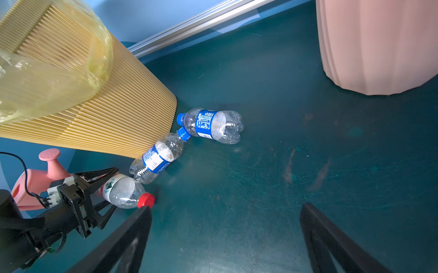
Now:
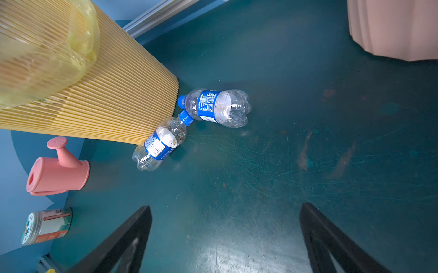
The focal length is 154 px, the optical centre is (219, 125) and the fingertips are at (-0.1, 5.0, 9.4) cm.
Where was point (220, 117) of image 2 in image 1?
[216, 134]
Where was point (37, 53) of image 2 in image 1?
[60, 74]
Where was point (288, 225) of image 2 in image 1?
[275, 234]
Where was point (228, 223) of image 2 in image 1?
[220, 235]
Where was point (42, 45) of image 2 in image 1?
[65, 67]
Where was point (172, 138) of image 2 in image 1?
[170, 152]
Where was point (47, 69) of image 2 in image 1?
[67, 88]
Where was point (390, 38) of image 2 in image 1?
[351, 77]
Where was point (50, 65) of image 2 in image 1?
[69, 84]
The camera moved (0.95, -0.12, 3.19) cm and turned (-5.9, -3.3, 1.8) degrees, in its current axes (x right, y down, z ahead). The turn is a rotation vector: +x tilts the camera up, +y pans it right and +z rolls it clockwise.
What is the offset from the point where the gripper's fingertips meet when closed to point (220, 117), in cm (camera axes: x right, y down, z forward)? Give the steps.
Same point in image 1: (216, 134)
Lens distortion: small
With the camera's turn undone = (216, 134) rotated by (5.9, 3.3, -1.8) degrees = (225, 118)
Disparity in x = 225 - 220 = 5 px, too small to triangulate
Estimated depth ≈ 26.2 cm
Right of the camera ≈ 0.1 cm
Down from the camera ≈ -1.2 cm
From the fingertips = (right, down, depth) - fingertips = (0.1, -1.2, 26.2) - (-0.1, 5.0, 9.4) = (0.2, -6.2, 16.8) cm
Would the fingertips close on that exact spot? no
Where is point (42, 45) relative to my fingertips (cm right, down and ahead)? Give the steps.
Same point in image 1: (65, 67)
Lens distortion: small
With the camera's turn undone = (65, 67) rotated by (5.9, 3.3, -1.8) degrees = (74, 57)
Disparity in x = 74 - 42 = 32 px
Pixels from centre = 74 - 219 = -145 px
Depth = (focal length × move right - pixels from centre × move ahead) / disparity = (154 × 0.95 - (-145) × 3.19) / 32 = (146.3 - (-462.55)) / 32 = 608.85 / 32 = 19.0 cm
Right of the camera ≈ -22.0 cm
Down from the camera ≈ -9.2 cm
From the fingertips = (right, down, depth) - fingertips = (-22.0, -9.2, 19.0) - (-0.1, 5.0, 9.4) = (-21.9, -14.2, 9.6) cm
Would the fingertips close on that exact spot? no
